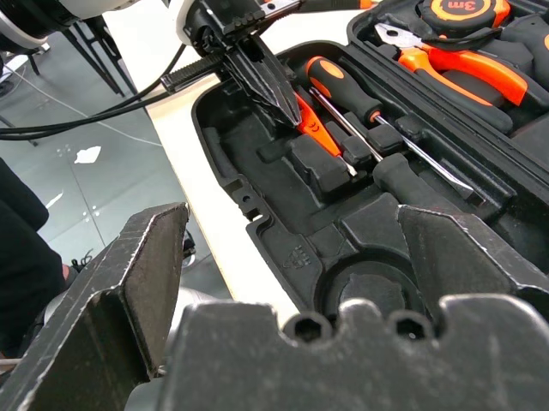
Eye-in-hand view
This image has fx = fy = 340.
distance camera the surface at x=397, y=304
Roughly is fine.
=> Approx. 168 mm
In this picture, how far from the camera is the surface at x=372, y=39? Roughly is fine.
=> Approx. 294 mm
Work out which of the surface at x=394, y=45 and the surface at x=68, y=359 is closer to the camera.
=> The surface at x=68, y=359
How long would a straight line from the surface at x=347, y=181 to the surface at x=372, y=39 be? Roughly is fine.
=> Approx. 155 mm
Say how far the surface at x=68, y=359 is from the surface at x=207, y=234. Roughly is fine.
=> Approx. 174 mm
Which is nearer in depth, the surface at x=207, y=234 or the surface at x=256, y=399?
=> The surface at x=256, y=399
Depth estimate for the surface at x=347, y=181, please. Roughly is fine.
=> Approx. 217 mm
